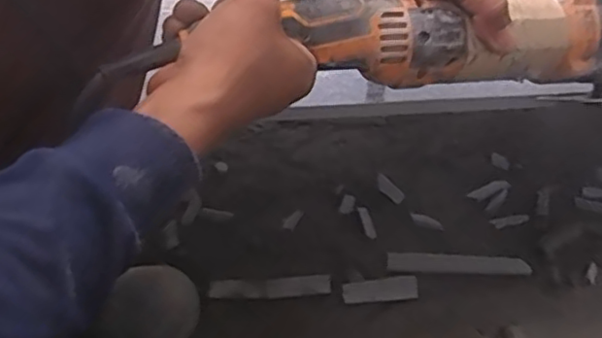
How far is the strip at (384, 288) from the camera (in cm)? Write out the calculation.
Edges: (342, 293), (417, 286)
Physical size ≈ 7.7 cm
Size in pixels = √((417 − 342)² + (293 − 286)²) = 75 px
Focal length ≈ 630 px
Distance = focal length × physical size / size in pixels = 630 × 7.7 / 75 = 64.7 cm
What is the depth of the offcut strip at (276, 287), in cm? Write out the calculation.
Edges: (208, 291), (330, 284)
Physical size ≈ 12.8 cm
Size in pixels = √((330 − 208)² + (291 − 284)²) = 122 px
Distance = focal length × physical size / size in pixels = 630 × 12.8 / 122 = 66.1 cm
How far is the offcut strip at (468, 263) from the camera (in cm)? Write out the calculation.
Edges: (387, 261), (530, 266)
Physical size ≈ 15.2 cm
Size in pixels = √((530 − 387)² + (266 − 261)²) = 143 px
Distance = focal length × physical size / size in pixels = 630 × 15.2 / 143 = 67.0 cm
